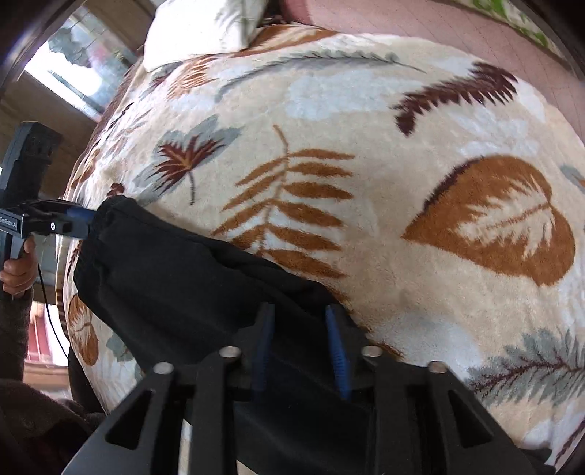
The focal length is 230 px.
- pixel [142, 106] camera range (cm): 33.0
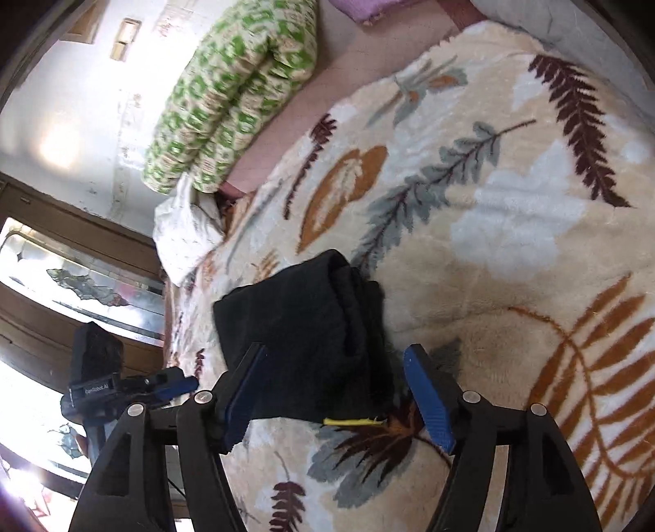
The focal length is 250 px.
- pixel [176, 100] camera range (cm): 28.6
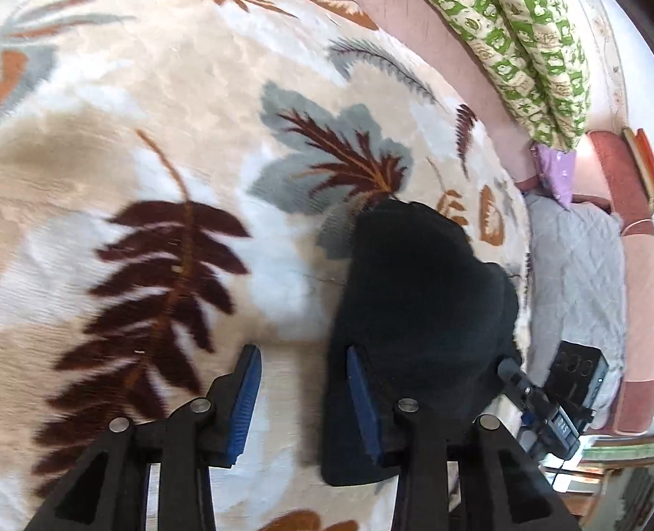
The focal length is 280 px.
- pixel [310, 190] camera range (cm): 15.6
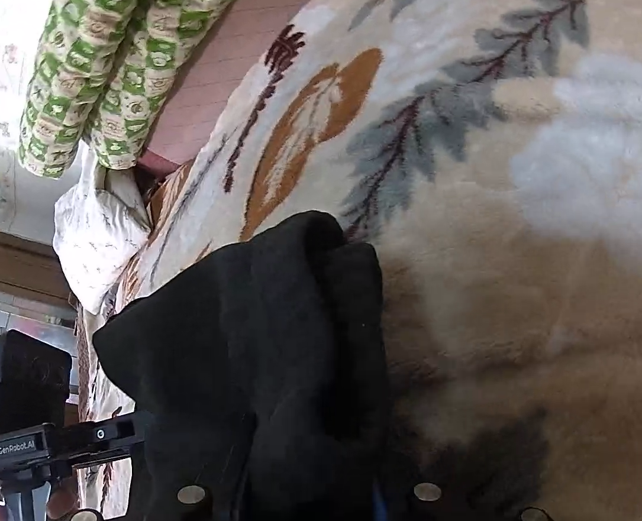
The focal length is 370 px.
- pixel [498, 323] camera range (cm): 9.9
